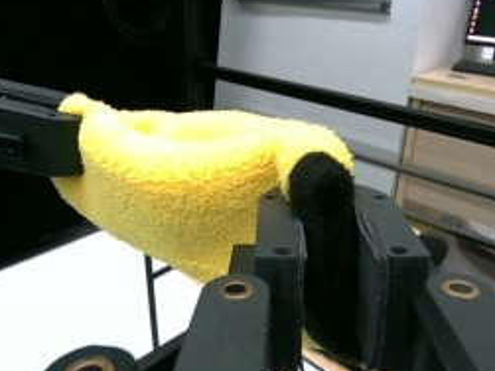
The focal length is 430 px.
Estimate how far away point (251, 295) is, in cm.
6.7
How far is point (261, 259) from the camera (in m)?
0.073
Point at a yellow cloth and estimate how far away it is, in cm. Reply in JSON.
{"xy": [180, 168], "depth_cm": 14.0}
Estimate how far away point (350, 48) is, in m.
1.406
